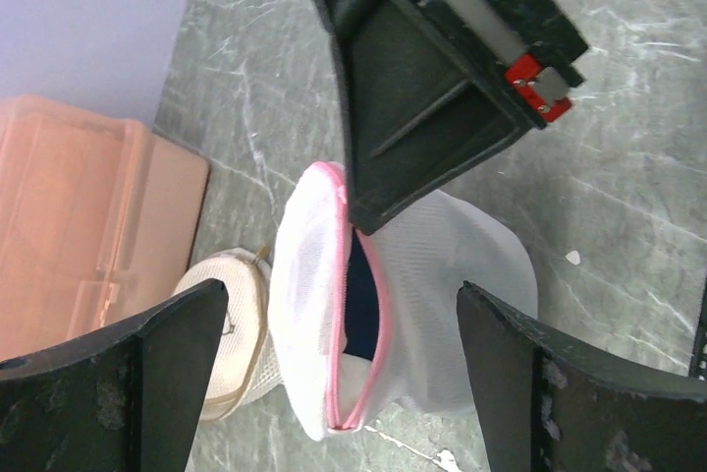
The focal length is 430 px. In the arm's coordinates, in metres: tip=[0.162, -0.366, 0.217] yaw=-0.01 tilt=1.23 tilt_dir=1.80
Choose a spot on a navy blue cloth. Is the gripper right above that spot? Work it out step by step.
Navy blue cloth: at (362, 297)
Going straight down, the gripper lands at: (412, 304)
Offset right in the image ≈ -0.018 m
Offset up in the image ≈ 0.002 m
Image right, in the arm's axes = (cos(yaw), sin(yaw)) = (cos(-0.01), sin(-0.01)) = (1.000, -0.010)
Image up, in the arm's axes = (-sin(yaw), cos(yaw)) = (0.010, 1.000)
Move = offset right * image right + offset up * image up = -0.018 * (1.000, -0.010) + 0.002 * (0.010, 1.000) = (-0.018, 0.002) m
Target = tip + move = (0.162, -0.366) + (-0.018, 0.002) = (0.144, -0.364) m
Length of the move = sqrt((-0.018)^2 + 0.002^2) = 0.018 m
Lined up (within 0.02 m)? 0.018 < 0.02, so yes
